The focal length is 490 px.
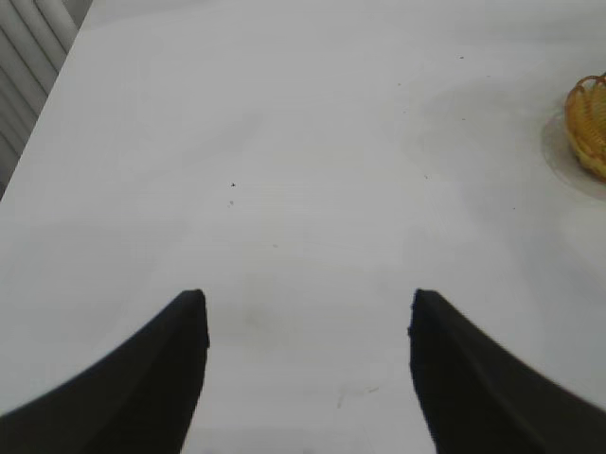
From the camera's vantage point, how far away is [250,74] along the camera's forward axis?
0.502 meters

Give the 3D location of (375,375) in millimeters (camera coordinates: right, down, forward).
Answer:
(44, 108, 327)

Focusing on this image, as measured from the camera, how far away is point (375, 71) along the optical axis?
0.505 meters

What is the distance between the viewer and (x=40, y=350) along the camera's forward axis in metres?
0.338

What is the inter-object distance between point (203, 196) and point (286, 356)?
155mm

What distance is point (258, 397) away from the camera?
1.047ft

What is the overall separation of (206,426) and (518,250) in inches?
10.25

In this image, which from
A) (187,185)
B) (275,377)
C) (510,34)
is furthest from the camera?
(510,34)

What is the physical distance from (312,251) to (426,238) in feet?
0.298

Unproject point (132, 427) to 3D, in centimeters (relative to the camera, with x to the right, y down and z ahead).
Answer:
(-2.6, 3.1, 7.1)

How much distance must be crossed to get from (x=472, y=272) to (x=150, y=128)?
31.1 cm

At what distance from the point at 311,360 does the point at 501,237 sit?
0.588 feet

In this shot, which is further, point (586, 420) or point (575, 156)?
point (575, 156)

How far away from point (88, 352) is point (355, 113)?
0.997 feet

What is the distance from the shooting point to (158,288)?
1.193 ft

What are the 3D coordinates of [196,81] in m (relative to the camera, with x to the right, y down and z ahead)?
(-0.114, -0.134, 0.496)

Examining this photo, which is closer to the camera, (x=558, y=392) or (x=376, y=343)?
(x=558, y=392)

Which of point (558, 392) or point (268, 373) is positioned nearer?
point (558, 392)

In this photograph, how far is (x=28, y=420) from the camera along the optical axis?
0.216ft

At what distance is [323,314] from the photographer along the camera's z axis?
13.85 inches

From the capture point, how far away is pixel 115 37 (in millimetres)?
540

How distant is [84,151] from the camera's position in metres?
0.442

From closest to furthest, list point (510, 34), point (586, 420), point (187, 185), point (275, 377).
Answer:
point (586, 420) < point (275, 377) < point (187, 185) < point (510, 34)
